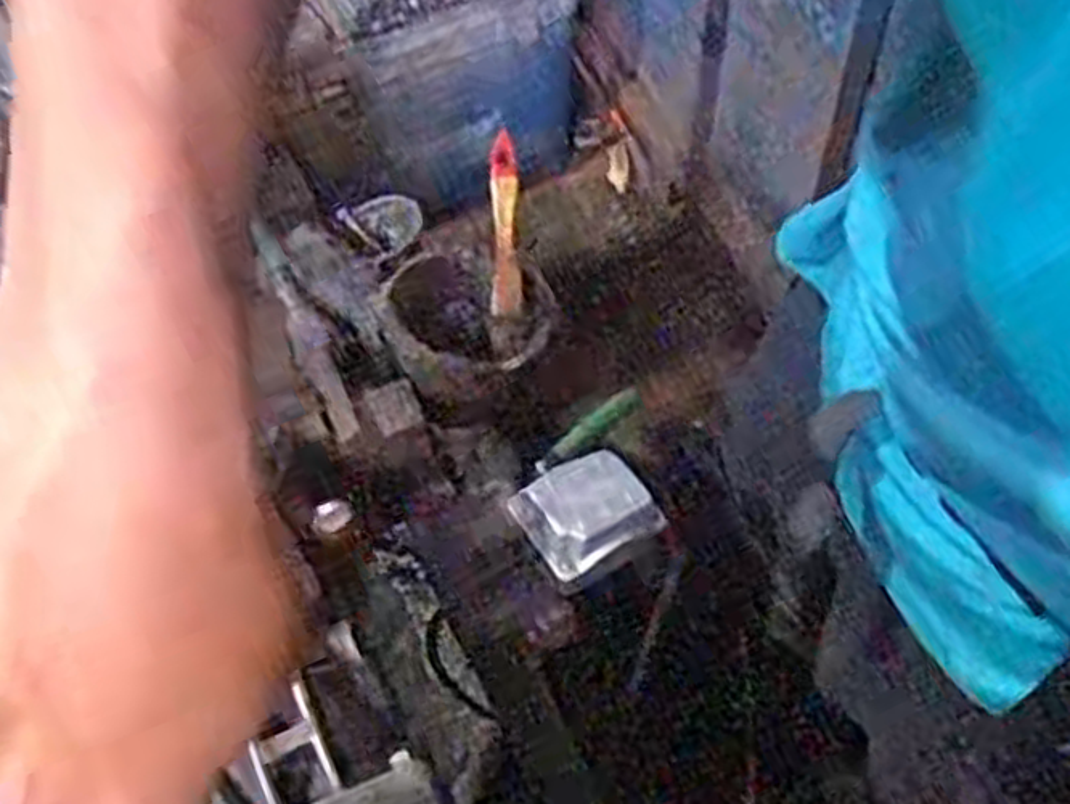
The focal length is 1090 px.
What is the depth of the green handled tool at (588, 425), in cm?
79.7
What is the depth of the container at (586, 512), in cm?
72.8
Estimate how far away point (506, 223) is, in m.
0.802
